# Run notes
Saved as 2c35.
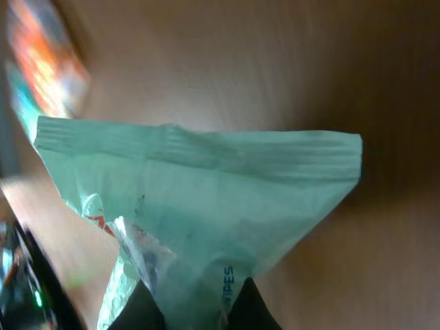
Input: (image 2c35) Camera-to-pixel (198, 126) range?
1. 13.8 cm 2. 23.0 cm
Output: 1
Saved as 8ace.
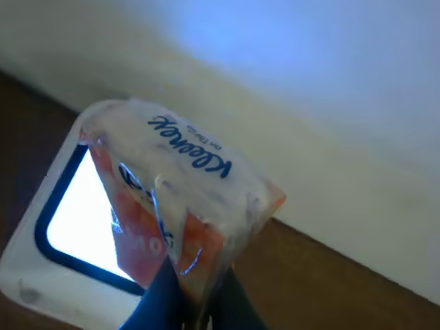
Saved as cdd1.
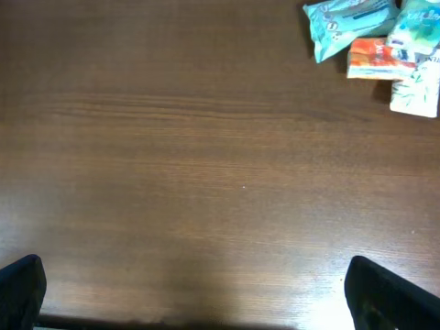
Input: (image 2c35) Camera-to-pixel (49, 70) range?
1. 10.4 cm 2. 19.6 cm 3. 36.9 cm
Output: 2
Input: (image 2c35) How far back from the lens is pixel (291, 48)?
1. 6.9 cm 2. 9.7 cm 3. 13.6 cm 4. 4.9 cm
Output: 2
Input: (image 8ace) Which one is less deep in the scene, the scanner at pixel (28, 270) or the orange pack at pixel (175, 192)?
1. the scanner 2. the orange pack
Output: 2
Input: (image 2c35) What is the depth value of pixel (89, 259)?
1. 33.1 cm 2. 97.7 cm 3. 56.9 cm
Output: 1
